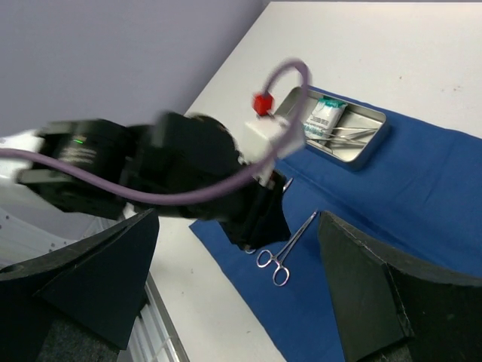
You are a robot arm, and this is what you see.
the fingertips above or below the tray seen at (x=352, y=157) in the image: below
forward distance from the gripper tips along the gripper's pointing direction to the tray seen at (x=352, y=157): 9.1 inches
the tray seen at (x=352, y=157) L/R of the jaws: right
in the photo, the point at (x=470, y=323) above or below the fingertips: below
